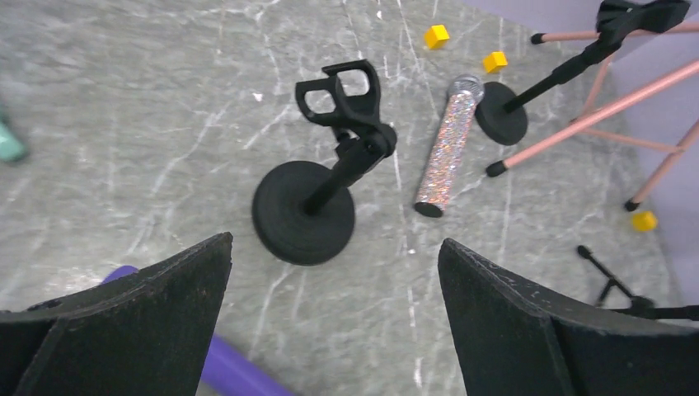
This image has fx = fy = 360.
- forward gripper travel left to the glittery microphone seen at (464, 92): 36 centimeters
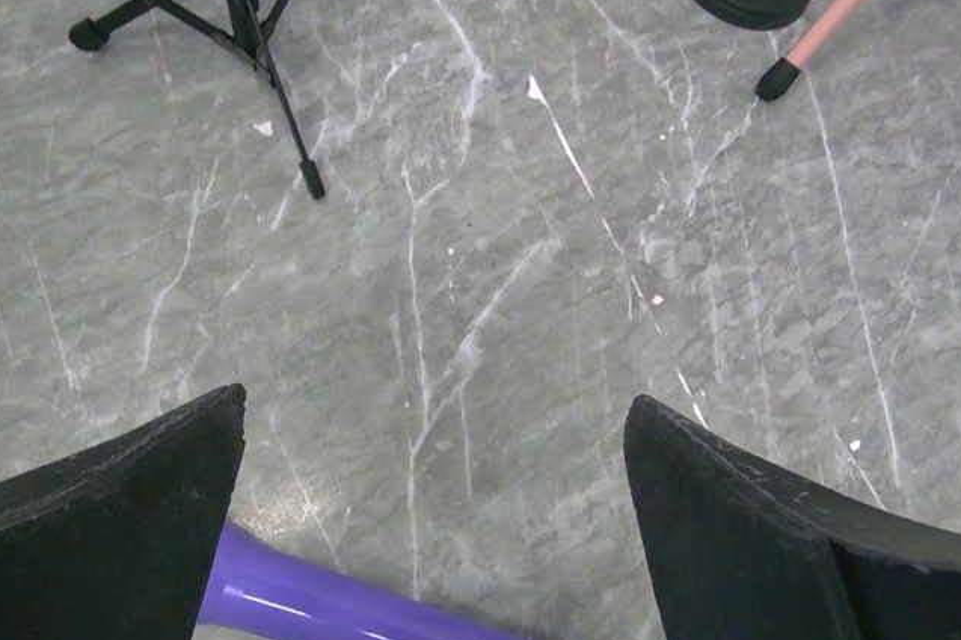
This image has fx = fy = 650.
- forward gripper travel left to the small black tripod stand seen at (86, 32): 29 centimeters
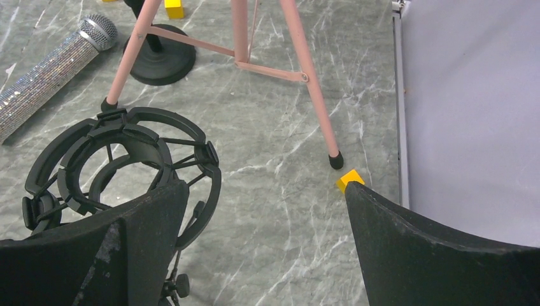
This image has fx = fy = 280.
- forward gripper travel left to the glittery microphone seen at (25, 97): 21 centimeters
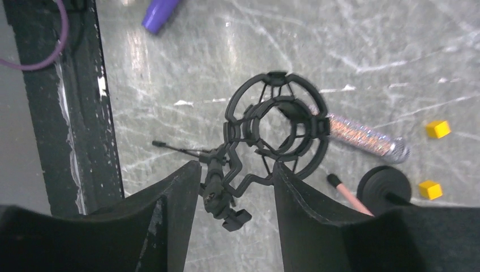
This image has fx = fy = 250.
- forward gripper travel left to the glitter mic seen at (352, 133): 19 centimeters
